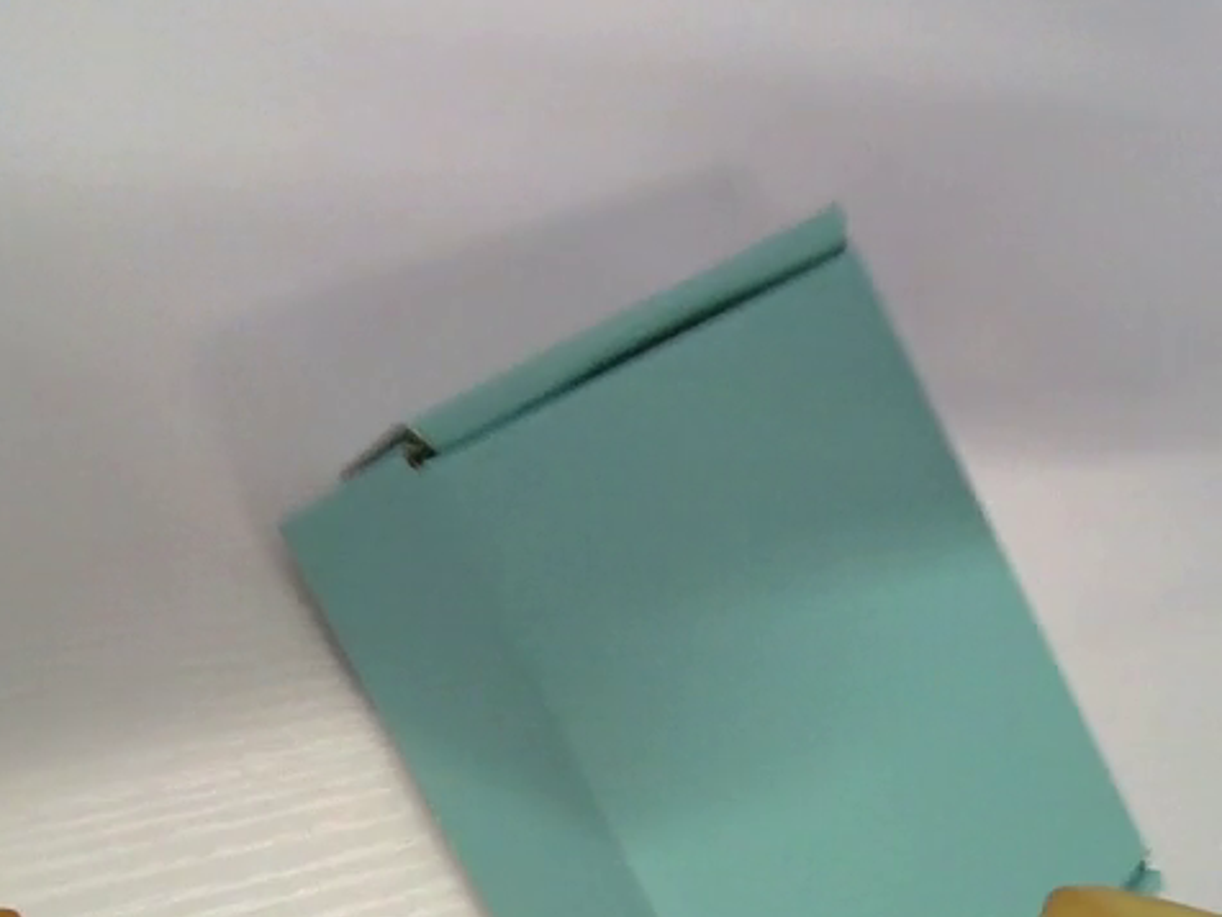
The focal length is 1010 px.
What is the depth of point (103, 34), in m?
0.175
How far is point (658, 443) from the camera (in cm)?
15.7
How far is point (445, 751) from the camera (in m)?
0.170
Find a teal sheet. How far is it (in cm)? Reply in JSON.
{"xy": [632, 520], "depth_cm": 15.3}
